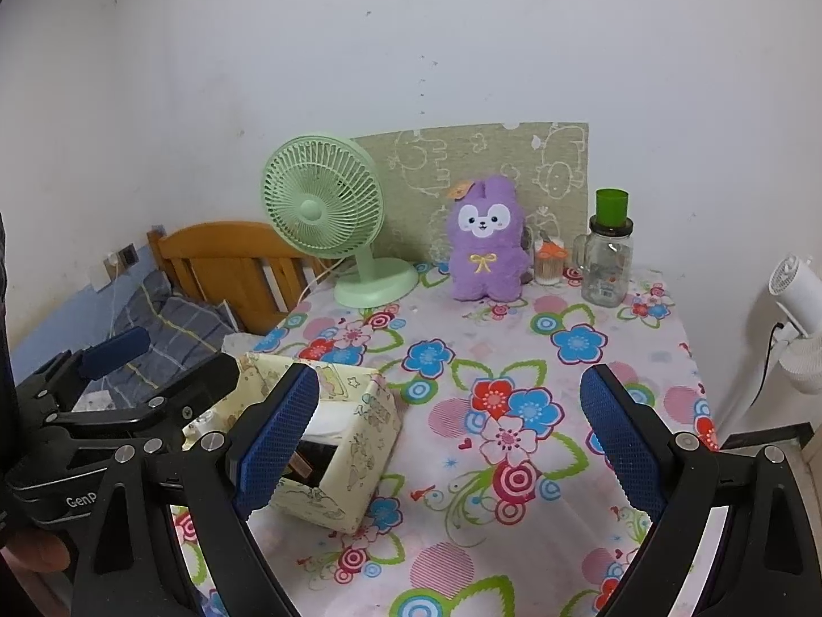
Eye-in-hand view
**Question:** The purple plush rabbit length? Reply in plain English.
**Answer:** At full length, the purple plush rabbit measures close to 21.6 cm.

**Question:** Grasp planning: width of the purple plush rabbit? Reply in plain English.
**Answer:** The physical width of the purple plush rabbit comes out to 12.3 cm.

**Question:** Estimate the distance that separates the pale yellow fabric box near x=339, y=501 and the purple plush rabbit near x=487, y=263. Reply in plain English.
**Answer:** The direct distance between the pale yellow fabric box near x=339, y=501 and the purple plush rabbit near x=487, y=263 works out to 42.8 cm.

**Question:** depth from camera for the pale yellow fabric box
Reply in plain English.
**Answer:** By my estimate, the pale yellow fabric box is 24.0 cm from the camera.

